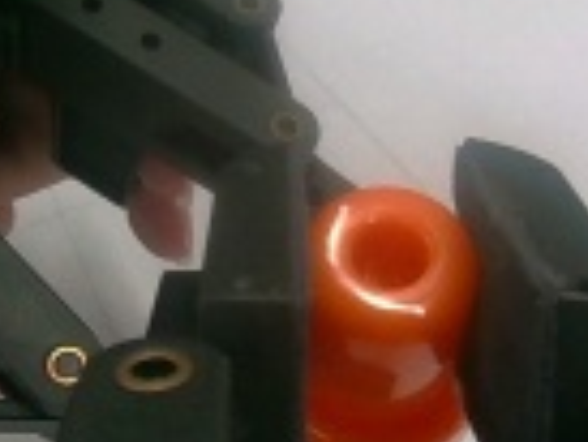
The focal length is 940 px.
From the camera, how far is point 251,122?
131mm

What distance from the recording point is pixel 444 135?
0.275m

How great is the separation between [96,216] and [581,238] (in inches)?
8.25

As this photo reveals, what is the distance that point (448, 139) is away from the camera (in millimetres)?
274

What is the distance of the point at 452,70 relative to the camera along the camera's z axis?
0.298 metres

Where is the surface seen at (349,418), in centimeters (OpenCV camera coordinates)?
(0.6, 2.0, 9.7)

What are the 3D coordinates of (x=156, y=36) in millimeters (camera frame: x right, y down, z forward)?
(-20, -27, 135)

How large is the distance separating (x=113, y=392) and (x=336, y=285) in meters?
0.029

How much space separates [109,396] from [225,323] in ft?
0.039

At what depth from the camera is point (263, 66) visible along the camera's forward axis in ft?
0.479

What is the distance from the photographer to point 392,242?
0.085 meters

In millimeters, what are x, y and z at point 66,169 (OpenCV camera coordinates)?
(-41, -10, 170)

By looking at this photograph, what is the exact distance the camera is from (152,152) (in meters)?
0.147

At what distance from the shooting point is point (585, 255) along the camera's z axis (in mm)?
75

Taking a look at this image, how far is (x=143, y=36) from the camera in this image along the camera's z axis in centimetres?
13.5
